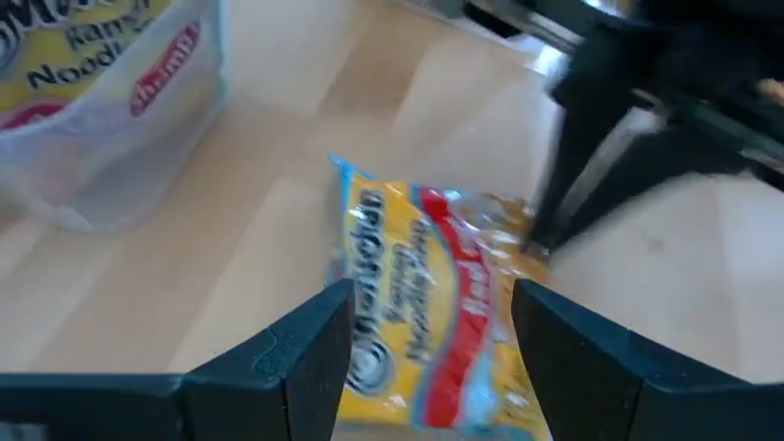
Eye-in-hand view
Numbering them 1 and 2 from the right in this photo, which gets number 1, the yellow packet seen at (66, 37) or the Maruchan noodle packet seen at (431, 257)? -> the Maruchan noodle packet
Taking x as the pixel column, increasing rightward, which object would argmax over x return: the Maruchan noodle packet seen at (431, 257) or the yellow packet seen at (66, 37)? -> the Maruchan noodle packet
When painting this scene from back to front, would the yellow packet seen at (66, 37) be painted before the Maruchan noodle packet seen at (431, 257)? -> no
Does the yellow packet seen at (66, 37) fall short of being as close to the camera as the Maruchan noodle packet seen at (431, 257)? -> no
